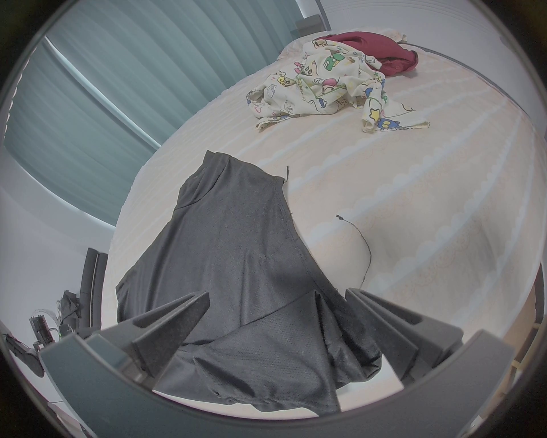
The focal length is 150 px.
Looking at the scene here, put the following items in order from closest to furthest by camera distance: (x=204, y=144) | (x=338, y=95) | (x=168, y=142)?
(x=338, y=95), (x=204, y=144), (x=168, y=142)

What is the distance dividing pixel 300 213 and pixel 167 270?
267mm

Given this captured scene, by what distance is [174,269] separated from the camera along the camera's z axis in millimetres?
230

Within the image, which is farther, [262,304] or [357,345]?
[262,304]

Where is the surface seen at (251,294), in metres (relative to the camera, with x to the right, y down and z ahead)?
(-0.024, 0.084, 0.155)

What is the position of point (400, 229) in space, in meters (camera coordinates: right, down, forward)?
(0.128, 0.010, 0.121)

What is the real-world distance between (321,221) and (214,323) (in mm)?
181

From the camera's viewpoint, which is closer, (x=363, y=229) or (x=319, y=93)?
(x=363, y=229)

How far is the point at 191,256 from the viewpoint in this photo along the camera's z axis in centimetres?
22.1

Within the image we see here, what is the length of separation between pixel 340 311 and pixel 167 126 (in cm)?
168.5

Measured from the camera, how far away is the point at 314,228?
0.532 ft

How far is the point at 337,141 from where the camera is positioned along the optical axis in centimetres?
19.7

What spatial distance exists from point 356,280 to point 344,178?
119 millimetres

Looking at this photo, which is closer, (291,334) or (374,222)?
(291,334)

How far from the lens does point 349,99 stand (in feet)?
0.670

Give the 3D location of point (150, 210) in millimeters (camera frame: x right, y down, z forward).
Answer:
(-423, -33, 419)

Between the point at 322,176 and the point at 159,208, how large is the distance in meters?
0.454

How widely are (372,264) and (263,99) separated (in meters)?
0.384

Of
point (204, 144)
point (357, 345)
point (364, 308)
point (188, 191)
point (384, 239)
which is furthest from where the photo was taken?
point (204, 144)

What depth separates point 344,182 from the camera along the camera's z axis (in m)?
0.168

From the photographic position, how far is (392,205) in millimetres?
133

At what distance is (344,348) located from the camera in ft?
0.288

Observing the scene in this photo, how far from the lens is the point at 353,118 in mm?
202
